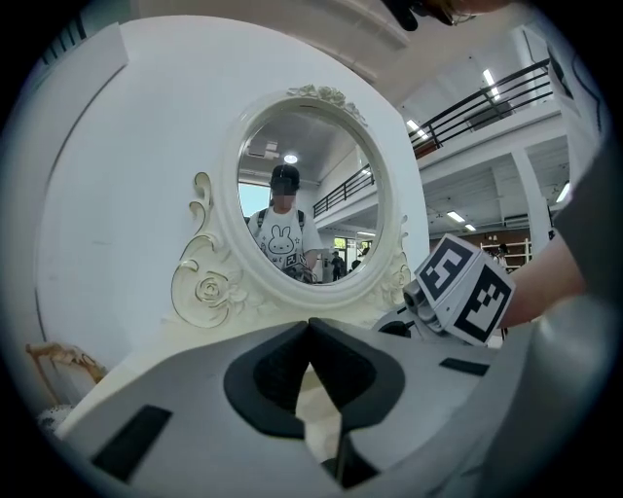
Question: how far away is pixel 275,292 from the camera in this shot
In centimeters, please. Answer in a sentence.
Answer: From the viewpoint of this photo, pixel 275,292 is 27.7 cm away.

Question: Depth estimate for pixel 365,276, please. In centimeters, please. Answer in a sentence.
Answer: Seen from the camera, pixel 365,276 lies at a depth of 37.1 cm.

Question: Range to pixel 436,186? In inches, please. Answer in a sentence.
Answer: The depth of pixel 436,186 is 89.8 in.

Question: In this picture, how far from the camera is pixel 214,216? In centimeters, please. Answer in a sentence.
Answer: Pixel 214,216 has a depth from the camera of 24.8 cm.

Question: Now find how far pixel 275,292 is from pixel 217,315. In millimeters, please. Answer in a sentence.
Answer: Taking depth into account, pixel 217,315 and pixel 275,292 are 123 mm apart.

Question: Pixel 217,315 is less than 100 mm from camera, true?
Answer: No

